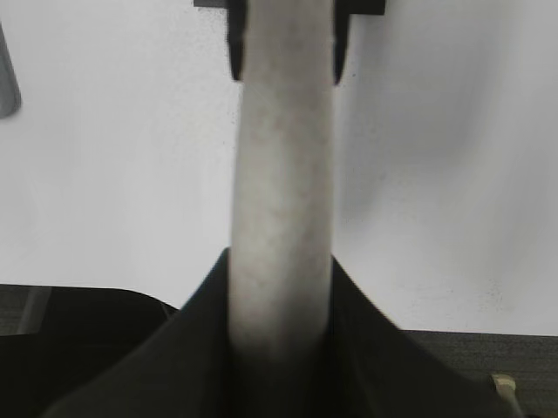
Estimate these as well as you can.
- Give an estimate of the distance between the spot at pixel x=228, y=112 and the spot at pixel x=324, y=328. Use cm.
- Around 13.7 centimetres, point to point.
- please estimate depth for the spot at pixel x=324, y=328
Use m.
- 0.090 metres from the camera.
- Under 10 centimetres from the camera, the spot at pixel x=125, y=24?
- no
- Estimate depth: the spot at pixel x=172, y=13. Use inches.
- Looks like 7.2 inches.
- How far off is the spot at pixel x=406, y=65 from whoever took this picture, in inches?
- Maybe 7.5 inches.
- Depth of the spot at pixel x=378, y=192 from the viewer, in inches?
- Looks like 8.9 inches.
